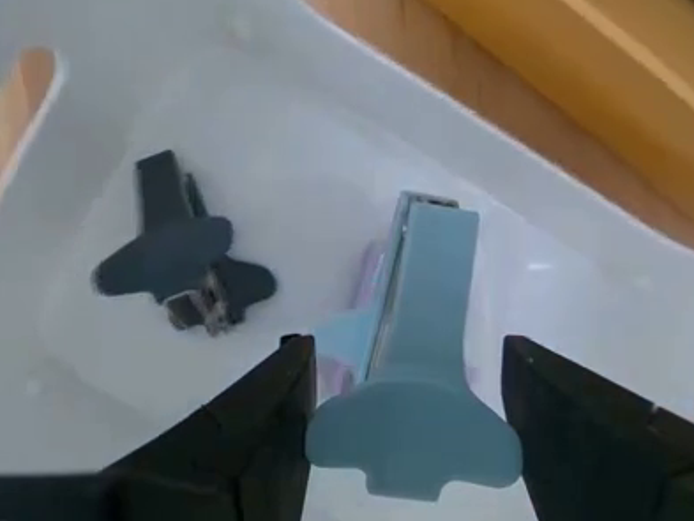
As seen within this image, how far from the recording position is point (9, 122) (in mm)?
185

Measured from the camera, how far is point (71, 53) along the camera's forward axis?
132 mm

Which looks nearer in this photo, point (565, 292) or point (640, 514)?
point (640, 514)

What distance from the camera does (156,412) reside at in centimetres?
18.8

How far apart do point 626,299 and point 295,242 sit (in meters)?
0.113

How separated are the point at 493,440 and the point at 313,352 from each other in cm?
3.4

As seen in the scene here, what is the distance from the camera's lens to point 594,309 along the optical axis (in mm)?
192

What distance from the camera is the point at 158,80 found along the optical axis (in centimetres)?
17.2

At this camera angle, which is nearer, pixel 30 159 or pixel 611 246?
pixel 30 159

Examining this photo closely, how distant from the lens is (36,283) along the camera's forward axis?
0.174 meters

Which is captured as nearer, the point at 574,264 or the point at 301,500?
the point at 301,500

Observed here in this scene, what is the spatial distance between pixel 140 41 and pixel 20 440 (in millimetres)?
108

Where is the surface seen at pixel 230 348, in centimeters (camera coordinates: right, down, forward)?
(-3.8, 2.9, 18.7)

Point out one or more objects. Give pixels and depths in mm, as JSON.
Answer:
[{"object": "blue-grey stapler remover", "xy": [414, 325], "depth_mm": 99}, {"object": "dark stapler remover", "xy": [182, 265], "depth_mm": 143}, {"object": "white bin", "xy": [4, 66], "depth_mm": 116}]

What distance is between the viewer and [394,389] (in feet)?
0.309

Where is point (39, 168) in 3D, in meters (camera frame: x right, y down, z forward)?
(-0.078, -0.023, 0.146)

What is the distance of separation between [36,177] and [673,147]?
0.525 ft

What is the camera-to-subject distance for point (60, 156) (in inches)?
5.93
